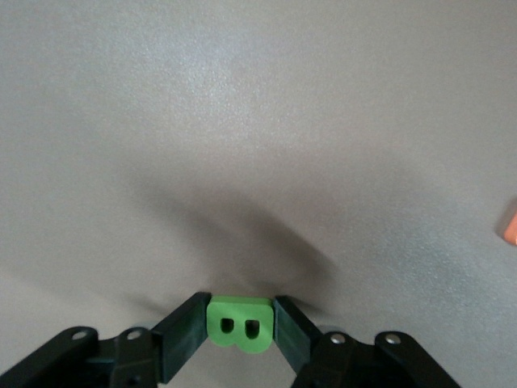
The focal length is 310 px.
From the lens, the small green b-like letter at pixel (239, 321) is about 13.9 centimetres away.
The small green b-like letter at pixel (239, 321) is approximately 3.0 centimetres in width.
